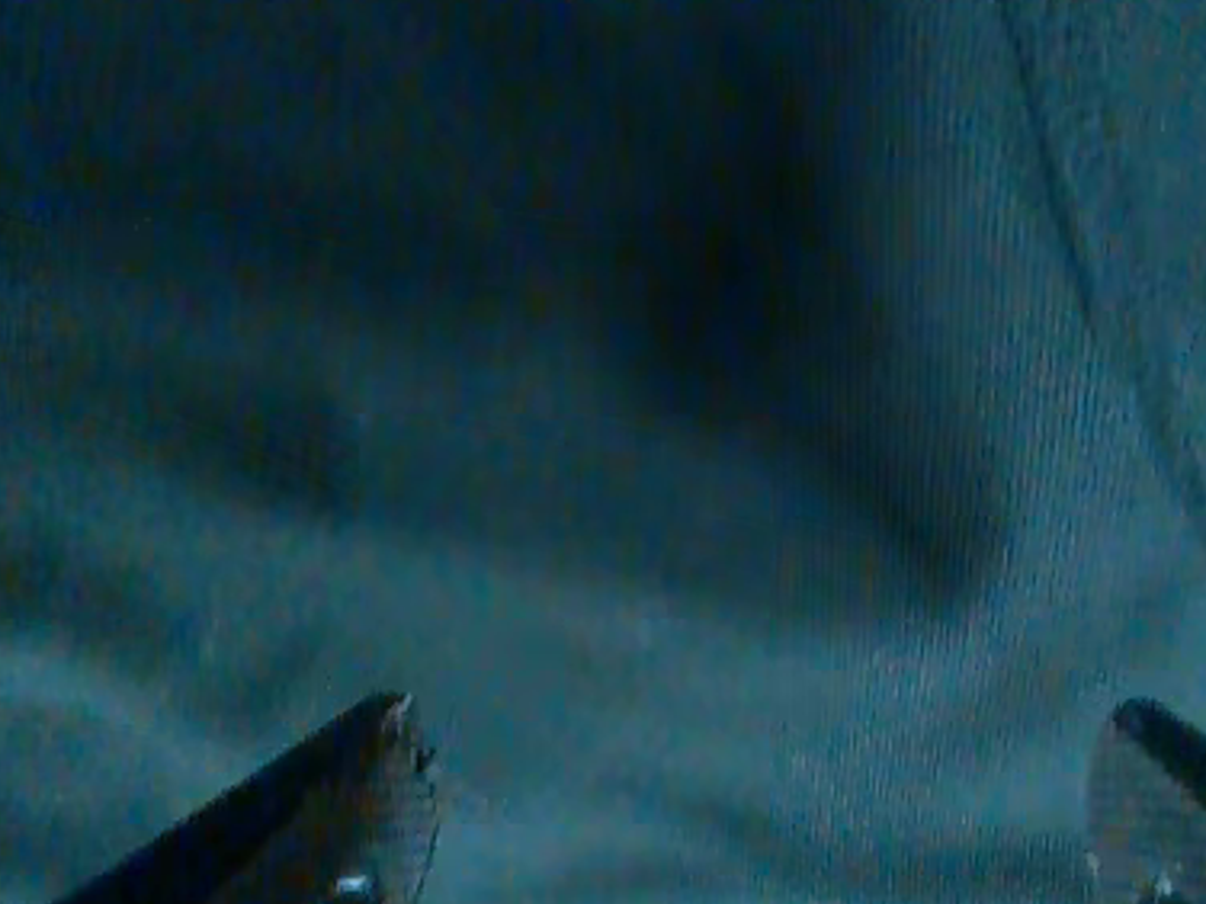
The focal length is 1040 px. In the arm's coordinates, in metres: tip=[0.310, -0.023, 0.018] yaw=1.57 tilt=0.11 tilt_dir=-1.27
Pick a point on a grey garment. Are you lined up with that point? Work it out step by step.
Grey garment: at (537, 264)
Spot straight below the gripper: (786, 567)
Gap right in the picture ~ -0.026 m
Gap up in the picture ~ 0.036 m
Picture right, in the arm's axes = (cos(yaw), sin(yaw)) = (cos(1.57), sin(1.57)) = (0.001, 1.000)
Picture up, in the arm's axes = (-sin(yaw), cos(yaw)) = (-1.000, 0.001)
Move = gap right * picture right + gap up * picture up = -0.026 * (0.001, 1.000) + 0.036 * (-1.000, 0.001) = (-0.036, -0.026) m
New position = tip + move = (0.310, -0.023) + (-0.036, -0.026) = (0.274, -0.049) m
Length of the move = sqrt((-0.036)**2 + (-0.026)**2) = 0.044 m
Lined up (within 0.02 m)? 0.044 >= 0.02, so no
